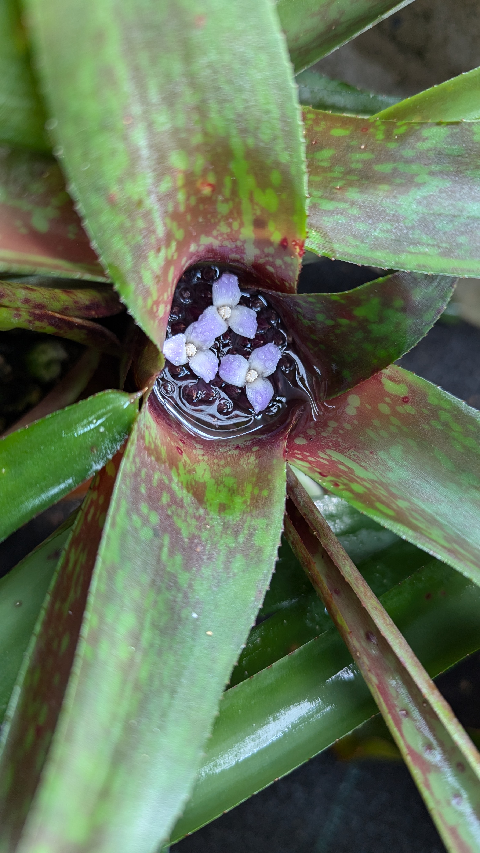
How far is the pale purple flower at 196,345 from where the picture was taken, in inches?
Approximately 8.0 in.
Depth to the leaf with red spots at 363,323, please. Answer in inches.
Depth: 7.5 in.
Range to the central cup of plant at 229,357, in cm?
Roughly 20.5 cm from the viewpoint.
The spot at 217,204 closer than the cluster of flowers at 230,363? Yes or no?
Yes.
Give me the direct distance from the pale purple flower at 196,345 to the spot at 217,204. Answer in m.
About 0.045 m.
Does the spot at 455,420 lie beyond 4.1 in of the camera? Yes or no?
Yes.
